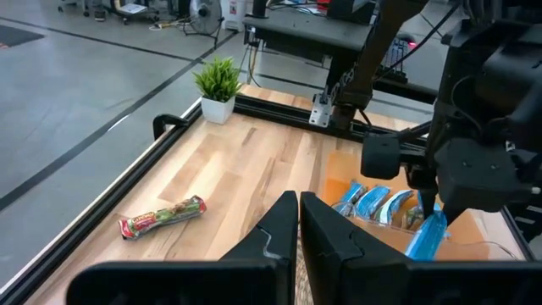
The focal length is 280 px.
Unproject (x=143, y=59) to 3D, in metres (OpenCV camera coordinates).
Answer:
(-1.361, -0.998, 2.855)

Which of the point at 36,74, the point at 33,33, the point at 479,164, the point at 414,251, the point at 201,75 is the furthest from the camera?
the point at 33,33

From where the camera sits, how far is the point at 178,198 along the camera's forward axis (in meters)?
0.500

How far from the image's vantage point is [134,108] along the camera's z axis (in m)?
2.163

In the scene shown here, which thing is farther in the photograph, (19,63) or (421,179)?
(19,63)

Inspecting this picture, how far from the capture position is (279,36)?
965 mm

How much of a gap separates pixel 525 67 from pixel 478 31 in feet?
0.196

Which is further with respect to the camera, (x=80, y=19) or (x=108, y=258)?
(x=80, y=19)

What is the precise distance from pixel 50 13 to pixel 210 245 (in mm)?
4599

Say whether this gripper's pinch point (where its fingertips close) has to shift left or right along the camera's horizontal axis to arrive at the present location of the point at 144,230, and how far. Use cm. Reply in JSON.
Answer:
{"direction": "left", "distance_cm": 21.2}

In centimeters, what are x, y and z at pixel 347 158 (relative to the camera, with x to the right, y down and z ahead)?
(15.5, 0.8, 57.3)

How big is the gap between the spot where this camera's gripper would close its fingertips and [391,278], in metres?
0.071

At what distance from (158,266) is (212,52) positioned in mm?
3480

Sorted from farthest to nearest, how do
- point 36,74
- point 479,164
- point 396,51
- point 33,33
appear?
point 33,33 → point 36,74 → point 396,51 → point 479,164

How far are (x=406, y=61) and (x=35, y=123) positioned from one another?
91.76 inches

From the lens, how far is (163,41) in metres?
3.307

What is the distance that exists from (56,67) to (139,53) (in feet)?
2.505

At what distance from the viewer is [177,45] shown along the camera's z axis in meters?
3.266

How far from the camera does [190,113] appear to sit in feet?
2.266

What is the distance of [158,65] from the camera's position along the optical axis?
279.4 cm

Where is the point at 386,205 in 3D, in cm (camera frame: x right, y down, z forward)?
(20.8, 9.3, 50.2)

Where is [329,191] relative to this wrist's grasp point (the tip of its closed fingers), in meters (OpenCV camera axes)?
(0.105, 0.056, 0.450)

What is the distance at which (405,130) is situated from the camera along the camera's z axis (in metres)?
0.681

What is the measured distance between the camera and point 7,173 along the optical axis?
5.055 feet

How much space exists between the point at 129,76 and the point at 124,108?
573 mm

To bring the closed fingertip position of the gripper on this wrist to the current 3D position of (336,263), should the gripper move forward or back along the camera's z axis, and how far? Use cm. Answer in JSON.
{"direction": "back", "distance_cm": 4.8}

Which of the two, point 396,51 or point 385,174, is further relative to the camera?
point 396,51
